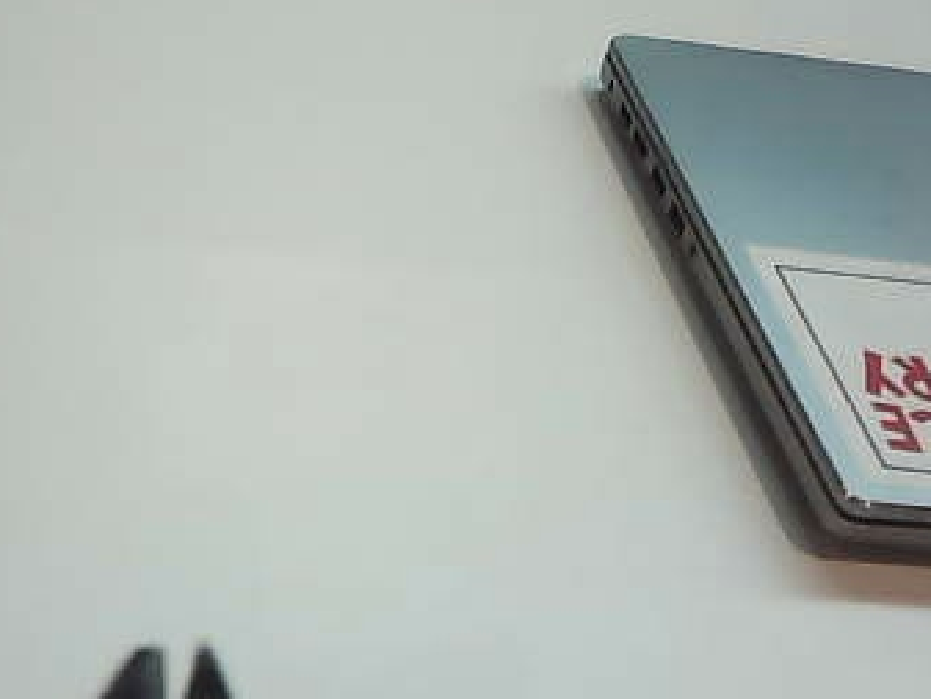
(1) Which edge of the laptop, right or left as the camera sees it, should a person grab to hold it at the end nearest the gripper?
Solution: Left
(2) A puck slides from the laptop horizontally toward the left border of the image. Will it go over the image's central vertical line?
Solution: Yes
